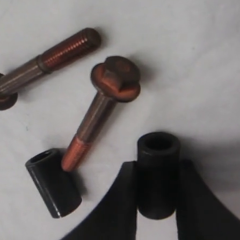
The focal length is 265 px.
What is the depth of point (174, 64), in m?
0.099
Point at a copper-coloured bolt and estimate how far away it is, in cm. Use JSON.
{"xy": [101, 105], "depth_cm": 10.1}
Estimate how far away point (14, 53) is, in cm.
12.6
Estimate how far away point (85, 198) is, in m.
0.146
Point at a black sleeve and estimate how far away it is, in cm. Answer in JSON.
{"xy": [158, 176], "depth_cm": 10.1}
